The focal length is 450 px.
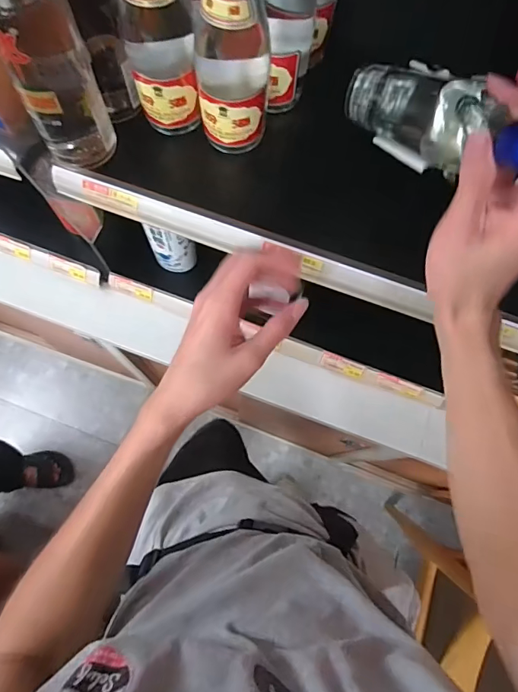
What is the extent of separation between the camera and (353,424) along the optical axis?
727 millimetres

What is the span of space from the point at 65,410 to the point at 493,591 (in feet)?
4.532

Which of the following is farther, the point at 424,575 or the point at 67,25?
the point at 424,575

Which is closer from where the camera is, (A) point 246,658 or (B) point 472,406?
(A) point 246,658

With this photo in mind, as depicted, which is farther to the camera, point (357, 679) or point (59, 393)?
point (59, 393)

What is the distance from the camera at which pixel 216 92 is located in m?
0.412

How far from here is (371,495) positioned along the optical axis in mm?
1441

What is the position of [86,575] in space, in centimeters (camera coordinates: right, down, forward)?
(-13.4, 17.5, 36.7)

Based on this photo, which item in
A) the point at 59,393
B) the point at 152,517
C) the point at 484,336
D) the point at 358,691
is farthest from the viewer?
the point at 59,393

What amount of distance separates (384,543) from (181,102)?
134.8 centimetres

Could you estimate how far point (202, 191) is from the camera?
0.549m

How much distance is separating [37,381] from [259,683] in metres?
1.395

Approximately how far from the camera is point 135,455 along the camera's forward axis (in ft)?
1.167

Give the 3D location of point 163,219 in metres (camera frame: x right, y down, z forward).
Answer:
(-0.103, -0.138, 0.475)

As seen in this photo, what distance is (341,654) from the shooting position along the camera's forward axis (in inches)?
12.74

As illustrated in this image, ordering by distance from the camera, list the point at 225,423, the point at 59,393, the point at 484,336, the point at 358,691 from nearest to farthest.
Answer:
the point at 358,691, the point at 484,336, the point at 225,423, the point at 59,393

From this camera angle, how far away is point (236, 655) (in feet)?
0.986

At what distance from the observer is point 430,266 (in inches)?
12.60

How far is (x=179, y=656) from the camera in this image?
0.978 feet

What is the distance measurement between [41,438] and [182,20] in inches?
55.64

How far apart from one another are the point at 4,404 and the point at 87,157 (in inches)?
48.47

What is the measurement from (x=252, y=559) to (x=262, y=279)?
252 mm

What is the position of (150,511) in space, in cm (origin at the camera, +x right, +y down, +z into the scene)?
(-13.9, 20.9, 60.4)
